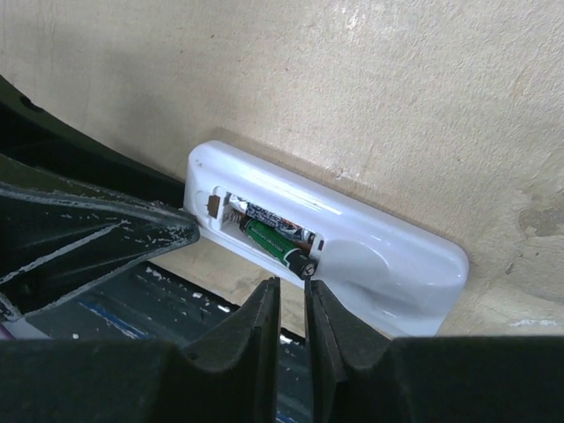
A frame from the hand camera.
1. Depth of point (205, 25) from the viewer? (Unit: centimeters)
The camera is 17.3 centimeters from point (205, 25).
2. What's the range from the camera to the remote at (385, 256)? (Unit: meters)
Looks like 0.146 meters.
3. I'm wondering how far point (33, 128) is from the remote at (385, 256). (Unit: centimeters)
Looks like 15.1 centimeters.
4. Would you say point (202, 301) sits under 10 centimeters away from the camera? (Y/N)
N
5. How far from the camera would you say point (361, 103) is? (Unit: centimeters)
Its depth is about 15.1 centimeters.
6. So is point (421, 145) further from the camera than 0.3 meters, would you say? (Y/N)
N
